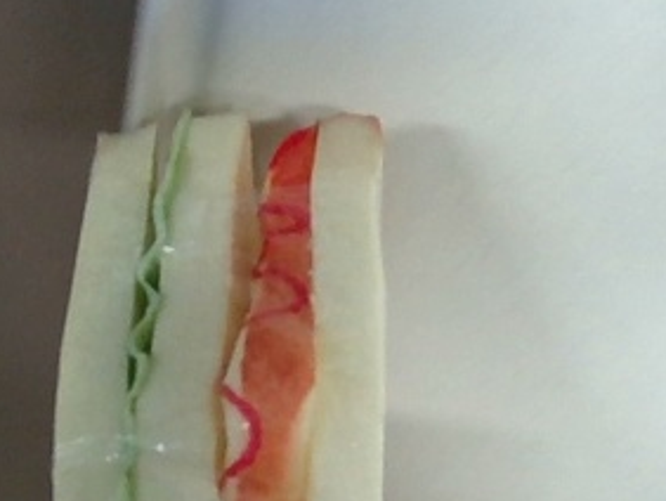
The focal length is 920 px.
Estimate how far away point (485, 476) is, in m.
0.213
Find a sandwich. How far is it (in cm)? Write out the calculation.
Pixel: (218, 414)
Endpoints: (55, 489), (381, 489)
Span in pixels = 381 - 55 = 326 px
Real span ~ 4.4 cm
Depth = focal length * real span / span in pixels = 920 * 4.4 / 326 = 12.4 cm
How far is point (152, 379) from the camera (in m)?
0.128
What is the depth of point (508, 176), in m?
0.186
